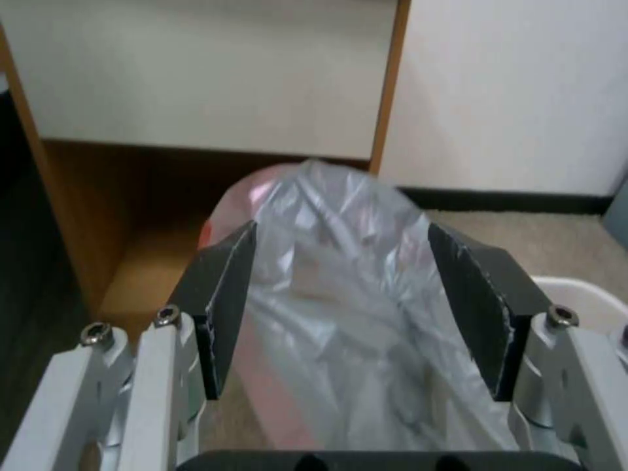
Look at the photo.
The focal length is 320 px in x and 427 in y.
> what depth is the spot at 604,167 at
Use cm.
roughly 84.3 centimetres
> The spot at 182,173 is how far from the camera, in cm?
roughly 68.3 centimetres
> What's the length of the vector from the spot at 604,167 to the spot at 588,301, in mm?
roughly 791 millimetres
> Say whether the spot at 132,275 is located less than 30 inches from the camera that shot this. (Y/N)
Y
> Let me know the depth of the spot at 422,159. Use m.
roughly 0.785 metres
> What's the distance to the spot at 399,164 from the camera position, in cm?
roughly 78.6 centimetres
